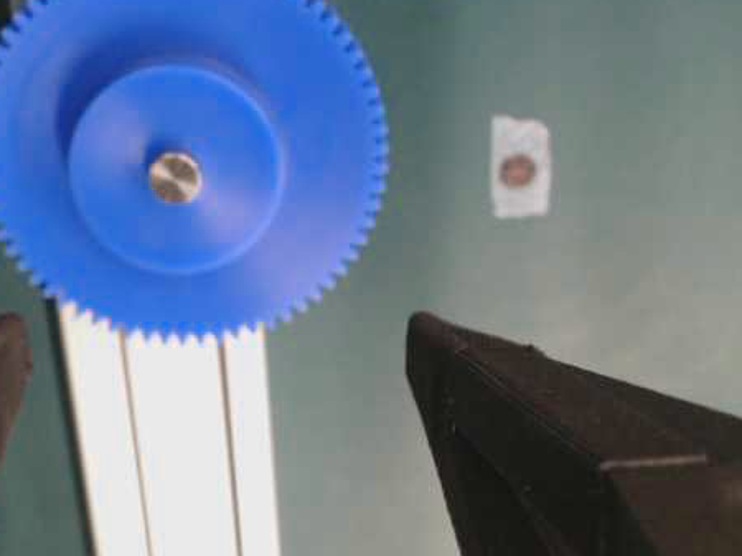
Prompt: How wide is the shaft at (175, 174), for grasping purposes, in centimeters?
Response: roughly 1.2 cm

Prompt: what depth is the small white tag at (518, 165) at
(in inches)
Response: roughly 13.1 in

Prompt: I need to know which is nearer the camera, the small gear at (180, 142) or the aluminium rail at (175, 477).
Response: the small gear

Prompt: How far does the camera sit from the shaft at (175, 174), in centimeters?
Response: roughly 25.0 cm

